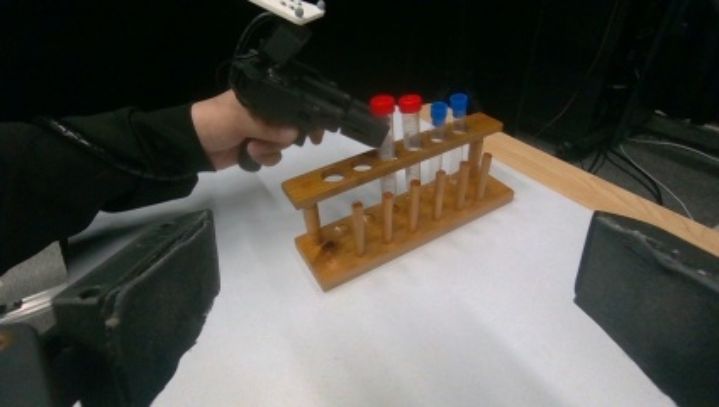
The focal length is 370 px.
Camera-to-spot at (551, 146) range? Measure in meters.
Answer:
Somewhere near 1.57 metres.
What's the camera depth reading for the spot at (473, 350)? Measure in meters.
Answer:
That's 0.28 metres.
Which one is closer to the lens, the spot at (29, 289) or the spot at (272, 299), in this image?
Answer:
Closer: the spot at (272, 299)
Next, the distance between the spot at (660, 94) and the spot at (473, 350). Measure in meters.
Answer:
Close to 1.98 metres.
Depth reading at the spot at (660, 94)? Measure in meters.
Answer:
It's roughly 1.66 metres from the lens.
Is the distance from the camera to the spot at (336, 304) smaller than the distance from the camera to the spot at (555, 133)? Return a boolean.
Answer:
true
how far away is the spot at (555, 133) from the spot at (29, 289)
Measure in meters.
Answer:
About 2.05 metres.
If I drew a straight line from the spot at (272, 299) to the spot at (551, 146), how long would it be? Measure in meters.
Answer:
The distance is about 1.56 metres.
